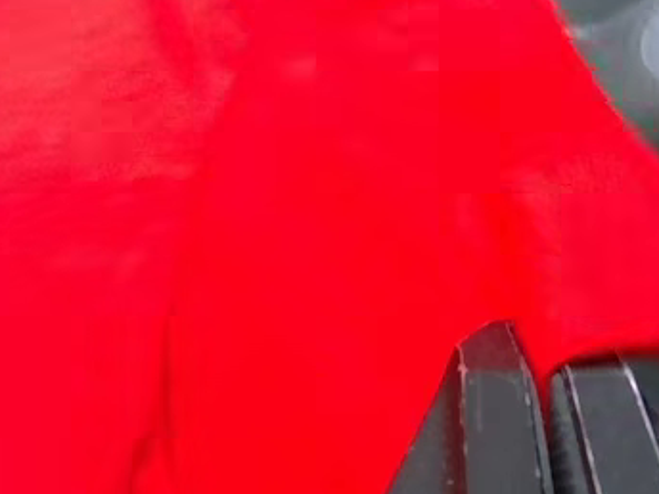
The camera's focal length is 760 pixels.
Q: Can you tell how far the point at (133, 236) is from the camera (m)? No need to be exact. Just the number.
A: 0.16
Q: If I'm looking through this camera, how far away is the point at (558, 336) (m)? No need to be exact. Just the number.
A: 0.08
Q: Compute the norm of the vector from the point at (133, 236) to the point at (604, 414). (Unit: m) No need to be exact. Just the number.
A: 0.12
